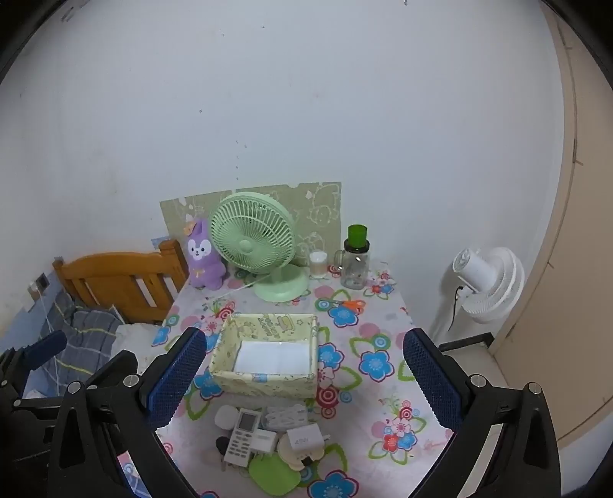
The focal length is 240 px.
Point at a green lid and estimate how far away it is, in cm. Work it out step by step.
Location: (356, 234)
Edges: (357, 224), (357, 248)
Span in the image = 248 − 224 = 24 px
Physical span ≈ 6.3 cm
Depth = focal length × physical span ÷ span in the image = 240 × 6.3 ÷ 24 = 63.0 cm
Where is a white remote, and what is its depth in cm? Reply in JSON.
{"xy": [239, 448], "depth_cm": 31.1}
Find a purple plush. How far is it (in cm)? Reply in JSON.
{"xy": [207, 268], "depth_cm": 68.9}
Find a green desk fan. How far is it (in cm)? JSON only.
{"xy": [252, 229], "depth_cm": 49.2}
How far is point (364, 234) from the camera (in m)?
0.60
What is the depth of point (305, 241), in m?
0.77
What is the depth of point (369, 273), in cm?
74.5
